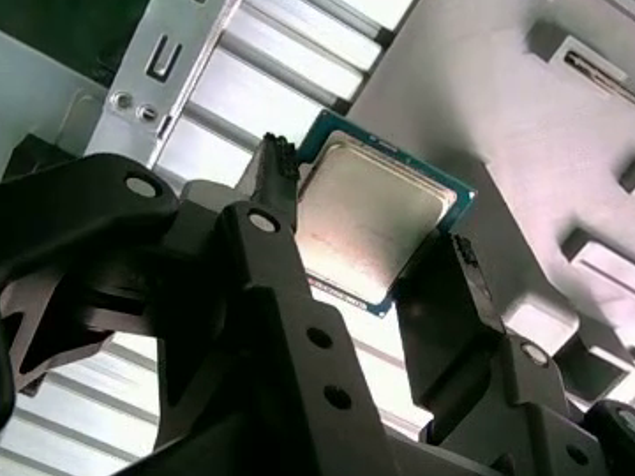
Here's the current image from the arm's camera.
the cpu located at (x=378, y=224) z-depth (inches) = 6
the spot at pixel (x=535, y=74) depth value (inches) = 14
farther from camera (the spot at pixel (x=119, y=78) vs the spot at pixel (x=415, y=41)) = spot at pixel (x=415, y=41)
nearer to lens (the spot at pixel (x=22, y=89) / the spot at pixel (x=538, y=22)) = spot at pixel (x=22, y=89)
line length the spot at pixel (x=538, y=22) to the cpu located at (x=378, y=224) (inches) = 9
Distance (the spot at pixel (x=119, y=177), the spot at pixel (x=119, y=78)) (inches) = 3
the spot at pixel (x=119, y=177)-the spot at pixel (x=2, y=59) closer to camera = spot at pixel (x=119, y=177)
